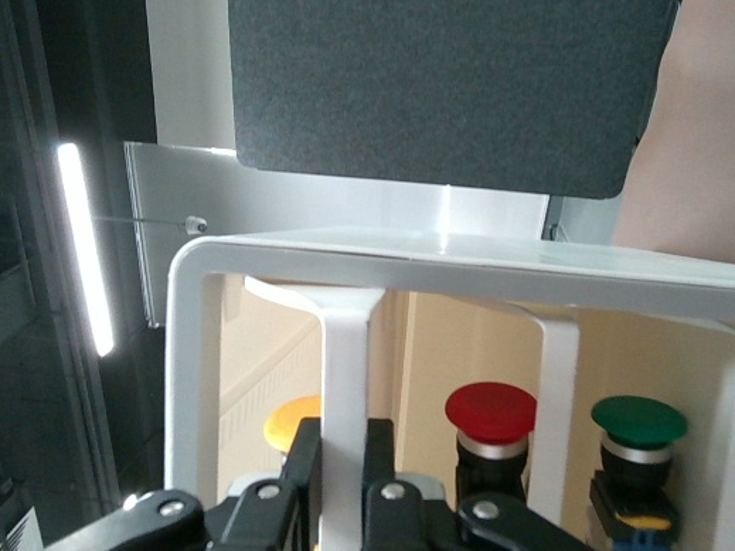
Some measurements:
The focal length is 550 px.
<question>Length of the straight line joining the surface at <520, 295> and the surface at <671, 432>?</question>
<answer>0.111 m.</answer>
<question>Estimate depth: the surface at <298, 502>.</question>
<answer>0.119 m.</answer>
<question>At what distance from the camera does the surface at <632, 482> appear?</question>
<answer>0.236 m.</answer>
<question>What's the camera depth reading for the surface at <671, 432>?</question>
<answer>0.227 m.</answer>
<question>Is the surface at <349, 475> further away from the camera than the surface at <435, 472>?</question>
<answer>No.</answer>
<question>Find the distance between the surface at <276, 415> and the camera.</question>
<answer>0.238 m.</answer>
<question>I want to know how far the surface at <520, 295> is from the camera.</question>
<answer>0.176 m.</answer>
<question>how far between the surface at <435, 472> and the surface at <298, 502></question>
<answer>0.206 m.</answer>
